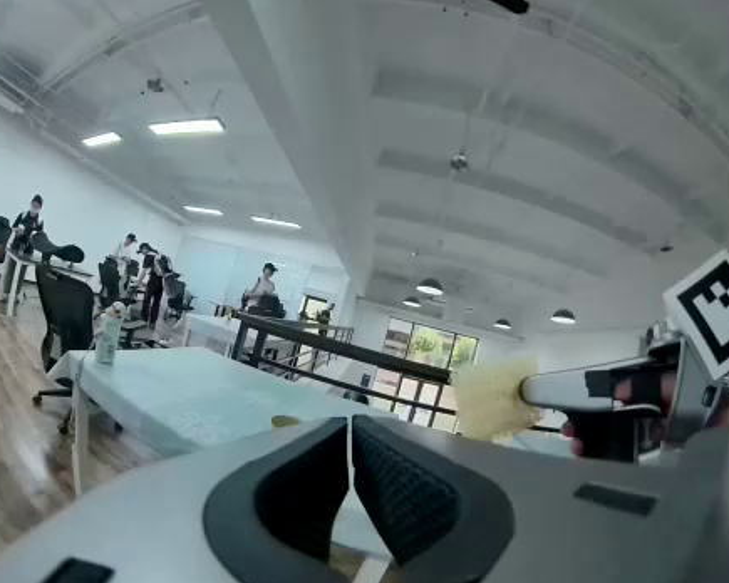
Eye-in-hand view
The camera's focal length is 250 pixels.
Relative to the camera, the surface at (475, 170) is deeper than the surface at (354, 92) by 134 centimeters.
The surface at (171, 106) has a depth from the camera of 259 centimeters.
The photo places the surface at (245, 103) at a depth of 262 centimeters.
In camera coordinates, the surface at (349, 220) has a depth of 321 centimeters.
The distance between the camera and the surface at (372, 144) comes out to 328 centimeters.
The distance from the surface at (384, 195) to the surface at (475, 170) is 166 centimeters.
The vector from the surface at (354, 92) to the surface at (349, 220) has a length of 153 centimeters.
